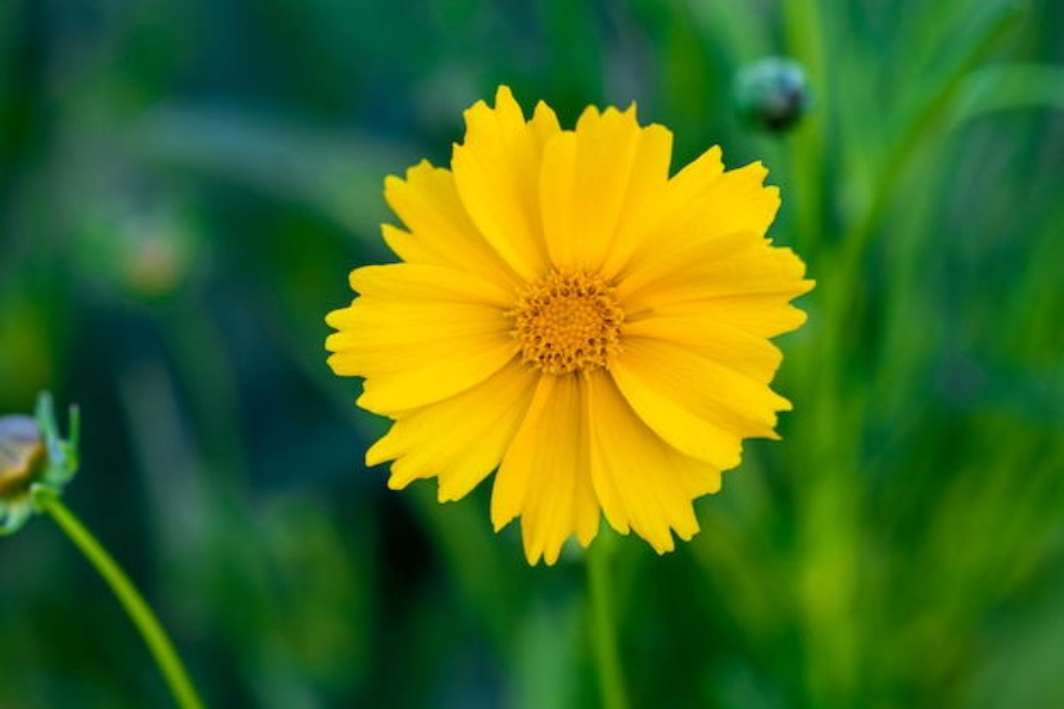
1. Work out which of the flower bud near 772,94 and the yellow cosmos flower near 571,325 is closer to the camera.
the yellow cosmos flower
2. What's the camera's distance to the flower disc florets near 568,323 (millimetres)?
219 millimeters
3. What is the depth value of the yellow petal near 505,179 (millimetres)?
215 millimeters
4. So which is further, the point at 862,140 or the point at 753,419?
the point at 862,140
